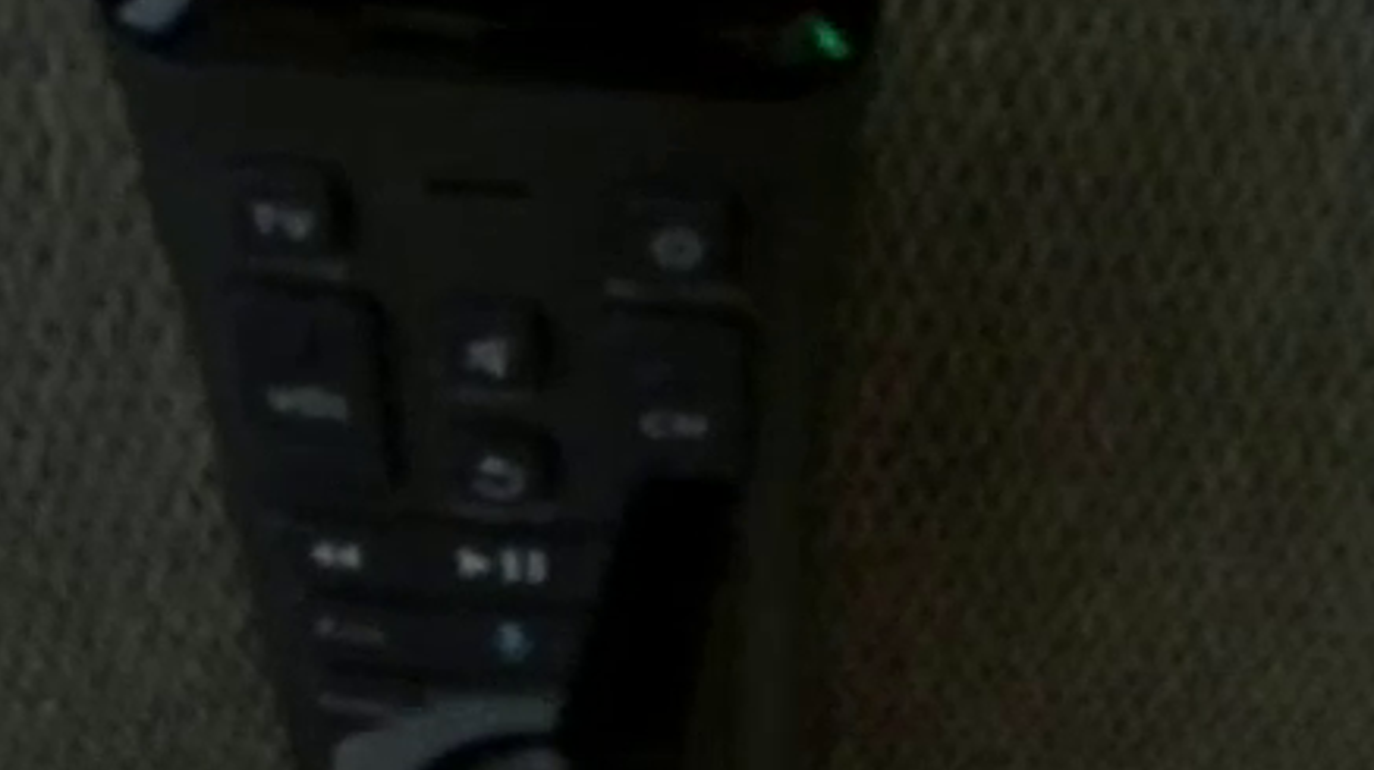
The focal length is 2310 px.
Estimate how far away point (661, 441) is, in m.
0.171
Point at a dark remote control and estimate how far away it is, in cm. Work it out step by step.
Position in the image: (485, 42)
Edges: (184, 293), (825, 354)
Apparent size = sqrt((825 - 184)^2 + (354 - 293)^2) = 644 px
Physical size ≈ 4.6 cm
Distance = focal length * physical size / apparent size = 2310 * 4.6 / 644 = 16.5 cm
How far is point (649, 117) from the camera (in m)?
0.152
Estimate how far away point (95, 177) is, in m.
0.201
